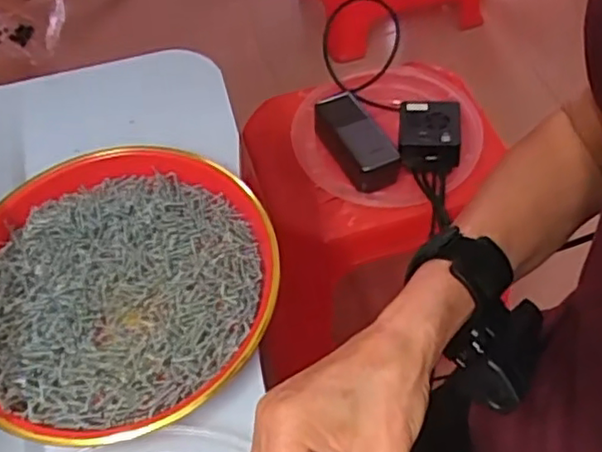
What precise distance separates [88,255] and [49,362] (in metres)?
0.081

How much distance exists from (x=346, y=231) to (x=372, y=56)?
3.509 feet

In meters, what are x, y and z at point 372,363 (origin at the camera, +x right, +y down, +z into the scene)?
(0.033, 0.065, 0.301)

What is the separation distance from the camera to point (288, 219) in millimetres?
770

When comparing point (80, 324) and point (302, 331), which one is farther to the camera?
point (302, 331)

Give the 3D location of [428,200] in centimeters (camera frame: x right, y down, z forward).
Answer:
(15.2, -3.1, 76.8)

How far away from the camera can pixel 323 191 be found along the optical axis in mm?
805

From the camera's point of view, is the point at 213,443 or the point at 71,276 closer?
the point at 213,443

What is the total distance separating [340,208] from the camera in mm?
789

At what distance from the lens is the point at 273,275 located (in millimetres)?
444

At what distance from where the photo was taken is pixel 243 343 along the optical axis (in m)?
0.405

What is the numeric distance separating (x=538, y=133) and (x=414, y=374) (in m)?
0.194

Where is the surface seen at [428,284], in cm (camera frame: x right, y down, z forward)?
(6.6, 3.0, 33.2)

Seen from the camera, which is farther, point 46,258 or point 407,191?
point 407,191

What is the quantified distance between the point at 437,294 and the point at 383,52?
1.520m

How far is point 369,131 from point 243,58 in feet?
3.641

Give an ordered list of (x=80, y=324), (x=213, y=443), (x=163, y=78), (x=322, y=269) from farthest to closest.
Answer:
(x=322, y=269) → (x=163, y=78) → (x=80, y=324) → (x=213, y=443)

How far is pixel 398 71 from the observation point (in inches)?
35.31

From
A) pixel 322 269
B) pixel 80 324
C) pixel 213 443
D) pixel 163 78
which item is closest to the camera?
pixel 213 443

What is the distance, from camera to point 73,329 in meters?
0.428

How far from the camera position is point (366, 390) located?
0.295m

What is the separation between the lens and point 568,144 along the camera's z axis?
38.8 cm

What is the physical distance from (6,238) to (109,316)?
0.341 feet
